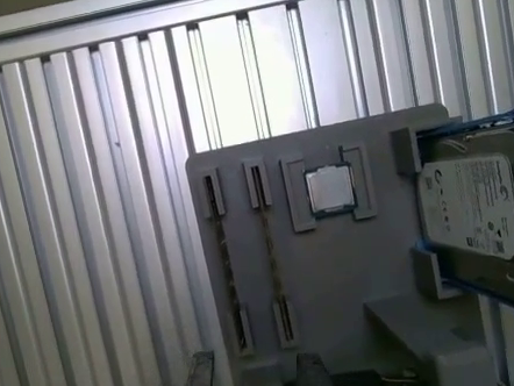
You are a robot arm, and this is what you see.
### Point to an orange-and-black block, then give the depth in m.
Not found

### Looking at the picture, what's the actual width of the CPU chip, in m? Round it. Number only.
0.03

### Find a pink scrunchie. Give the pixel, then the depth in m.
Not visible

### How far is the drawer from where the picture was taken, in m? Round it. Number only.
No drawer in view

